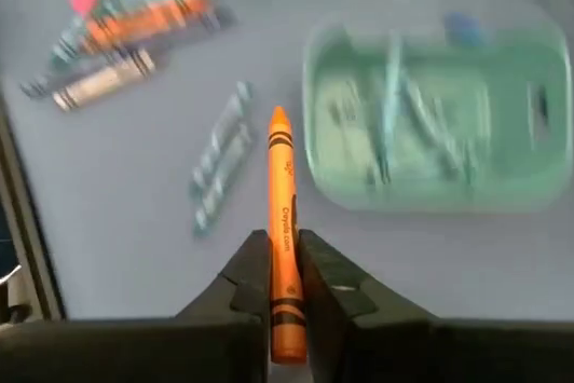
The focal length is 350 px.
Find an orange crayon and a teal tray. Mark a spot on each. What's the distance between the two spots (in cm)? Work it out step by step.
Orange crayon: at (289, 341), depth ≈ 7.8 cm
Teal tray: at (495, 86), depth ≈ 25.2 cm
Gap across the image ≈ 19.9 cm
Depth gap = 25.2 - 7.8 = 17.4 cm
Total distance = √(gap across the image² + depth gap²) = √(19.9² + 17.4²) = 26.4 cm
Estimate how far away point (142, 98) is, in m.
0.267
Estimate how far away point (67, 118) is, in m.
0.269
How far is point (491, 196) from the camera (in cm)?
21.7
